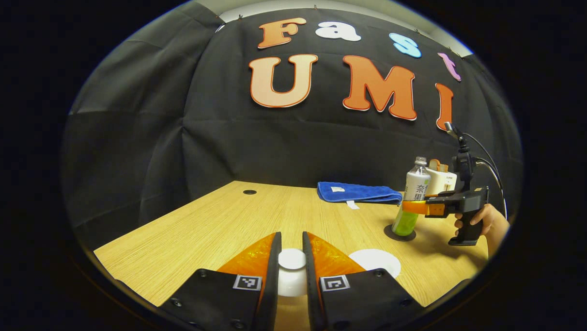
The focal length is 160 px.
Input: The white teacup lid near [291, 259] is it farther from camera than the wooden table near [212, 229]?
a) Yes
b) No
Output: b
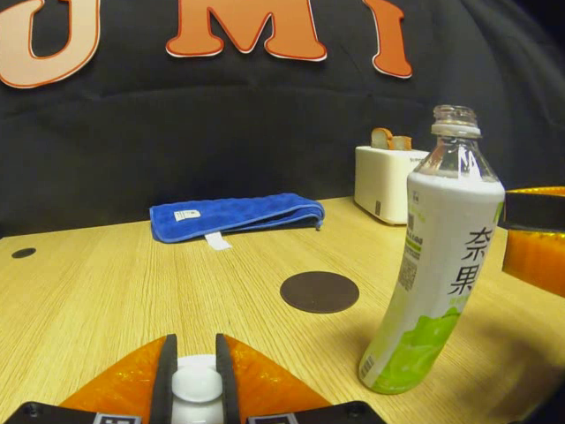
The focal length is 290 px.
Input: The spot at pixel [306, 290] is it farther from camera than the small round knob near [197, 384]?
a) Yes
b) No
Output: a
